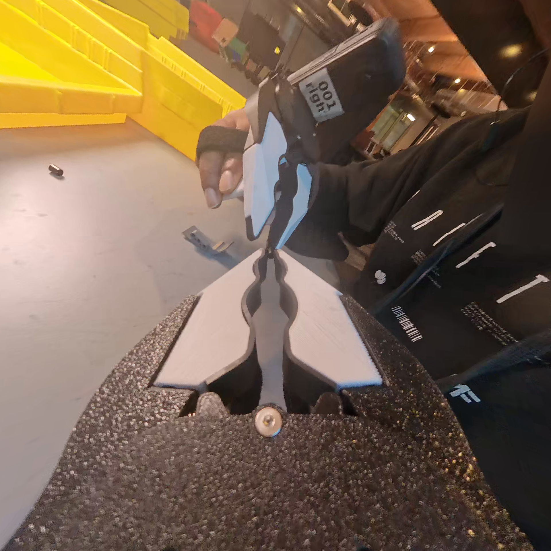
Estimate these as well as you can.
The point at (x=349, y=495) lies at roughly four centimetres from the camera.
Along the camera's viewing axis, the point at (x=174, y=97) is thirty-five centimetres out.
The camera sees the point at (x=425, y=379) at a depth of seven centimetres.
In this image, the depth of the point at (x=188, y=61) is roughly forty-eight centimetres.
